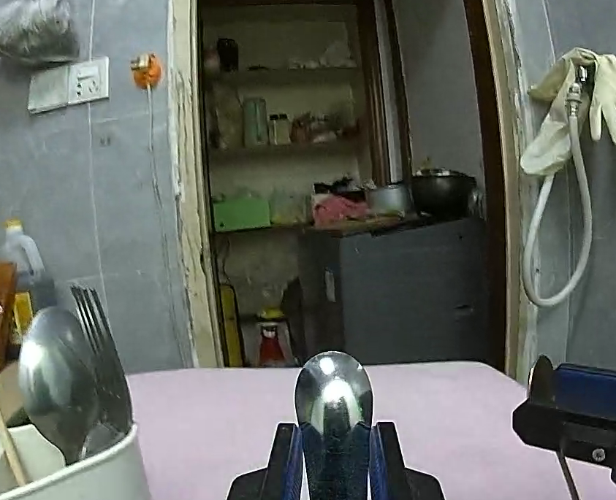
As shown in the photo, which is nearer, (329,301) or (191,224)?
(191,224)

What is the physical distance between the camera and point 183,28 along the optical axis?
80.6 centimetres

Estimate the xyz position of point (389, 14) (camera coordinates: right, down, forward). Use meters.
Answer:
(0.377, -1.185, 1.982)

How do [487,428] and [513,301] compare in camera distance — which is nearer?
[487,428]

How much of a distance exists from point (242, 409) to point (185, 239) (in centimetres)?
47.7

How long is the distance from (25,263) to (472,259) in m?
1.214

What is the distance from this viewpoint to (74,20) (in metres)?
0.749

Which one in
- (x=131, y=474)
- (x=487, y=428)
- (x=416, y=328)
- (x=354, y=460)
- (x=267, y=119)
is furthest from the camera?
(x=267, y=119)

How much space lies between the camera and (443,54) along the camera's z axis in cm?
151.9

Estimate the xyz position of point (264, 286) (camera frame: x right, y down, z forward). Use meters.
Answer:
(-0.206, 0.173, 2.140)

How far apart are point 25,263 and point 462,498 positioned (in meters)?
0.771

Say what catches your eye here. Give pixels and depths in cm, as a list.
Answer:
- pink table (460, 415): 38.2 cm
- silver spoon (332, 397): 12.4 cm

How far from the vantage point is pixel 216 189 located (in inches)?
84.69

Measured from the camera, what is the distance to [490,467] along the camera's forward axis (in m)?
0.291

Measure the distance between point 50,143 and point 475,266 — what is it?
47.82 inches

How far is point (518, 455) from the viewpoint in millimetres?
299

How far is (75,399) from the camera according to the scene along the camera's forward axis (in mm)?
159

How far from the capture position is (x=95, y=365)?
0.528ft
